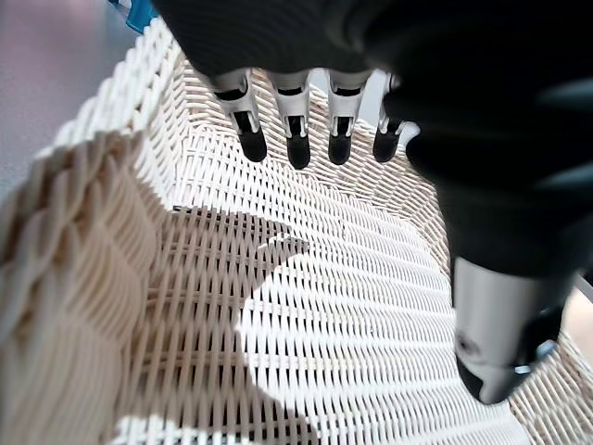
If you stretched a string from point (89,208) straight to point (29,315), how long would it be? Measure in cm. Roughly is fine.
About 3 cm apart.
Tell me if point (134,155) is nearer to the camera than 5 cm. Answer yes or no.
No
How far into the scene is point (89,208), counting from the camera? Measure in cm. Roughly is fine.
About 7 cm from the camera.
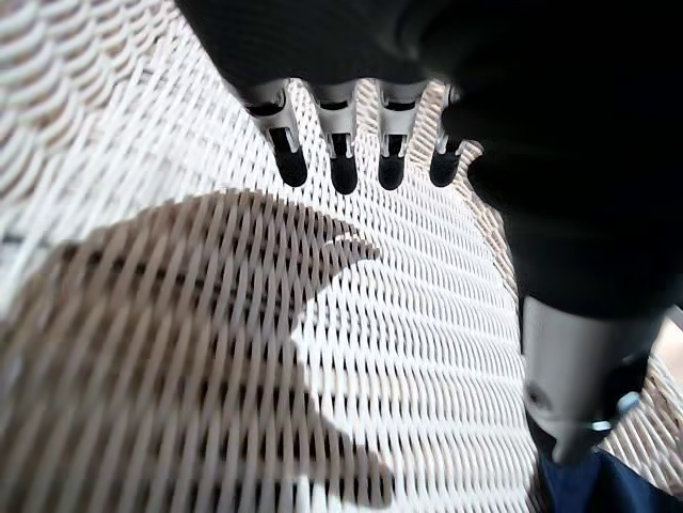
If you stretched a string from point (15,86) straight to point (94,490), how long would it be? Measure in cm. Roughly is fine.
About 10 cm apart.
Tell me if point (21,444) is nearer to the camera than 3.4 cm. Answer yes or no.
No
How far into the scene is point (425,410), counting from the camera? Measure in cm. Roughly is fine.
About 15 cm from the camera.
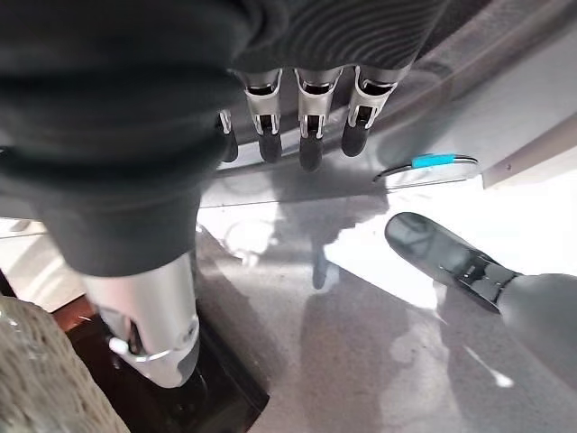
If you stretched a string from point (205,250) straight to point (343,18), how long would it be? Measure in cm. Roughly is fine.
About 60 cm apart.
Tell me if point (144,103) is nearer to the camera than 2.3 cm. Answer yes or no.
No
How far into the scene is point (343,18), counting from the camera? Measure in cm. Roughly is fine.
About 6 cm from the camera.
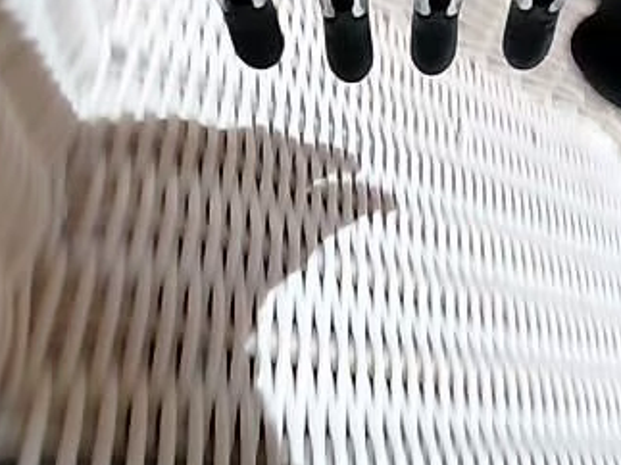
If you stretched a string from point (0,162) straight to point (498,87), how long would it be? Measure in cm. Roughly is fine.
About 20 cm apart.
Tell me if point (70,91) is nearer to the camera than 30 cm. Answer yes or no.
Yes
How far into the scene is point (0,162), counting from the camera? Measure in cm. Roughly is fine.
About 11 cm from the camera.
